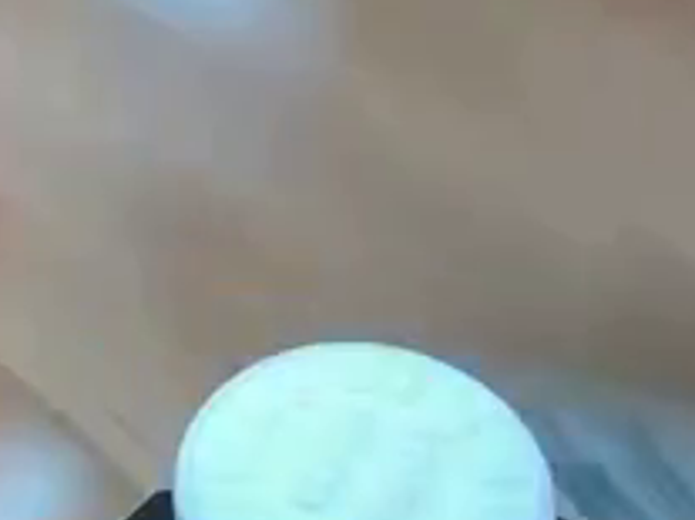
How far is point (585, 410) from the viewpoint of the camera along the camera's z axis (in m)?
0.271

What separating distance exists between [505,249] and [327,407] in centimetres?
19.9

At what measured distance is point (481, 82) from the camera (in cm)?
29.3

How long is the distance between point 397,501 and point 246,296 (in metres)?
0.238

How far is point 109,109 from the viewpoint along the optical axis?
0.351m

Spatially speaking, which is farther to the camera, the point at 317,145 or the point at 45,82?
the point at 45,82

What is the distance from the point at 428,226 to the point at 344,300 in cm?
3.1

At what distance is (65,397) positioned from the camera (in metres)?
0.348

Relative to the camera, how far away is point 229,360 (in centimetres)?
32.0

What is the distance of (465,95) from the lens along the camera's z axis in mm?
294

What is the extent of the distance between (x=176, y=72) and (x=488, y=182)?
109 millimetres

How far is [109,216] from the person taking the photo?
1.135 feet

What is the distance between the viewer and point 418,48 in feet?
0.991

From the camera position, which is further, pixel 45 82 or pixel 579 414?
pixel 45 82

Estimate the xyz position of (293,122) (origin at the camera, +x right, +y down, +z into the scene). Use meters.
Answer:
(-0.016, -0.039, 0.318)

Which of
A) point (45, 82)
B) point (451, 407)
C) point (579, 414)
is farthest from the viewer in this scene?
point (45, 82)

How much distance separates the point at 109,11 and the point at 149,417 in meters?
0.131

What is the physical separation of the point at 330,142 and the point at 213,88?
0.045 metres

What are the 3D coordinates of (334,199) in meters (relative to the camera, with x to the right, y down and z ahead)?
(-0.005, -0.016, 0.309)

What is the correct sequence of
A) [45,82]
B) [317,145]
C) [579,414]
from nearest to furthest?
1. [579,414]
2. [317,145]
3. [45,82]

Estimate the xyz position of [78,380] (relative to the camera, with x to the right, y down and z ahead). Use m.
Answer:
(-0.087, 0.039, 0.346)

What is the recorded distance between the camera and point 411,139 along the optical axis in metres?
0.300
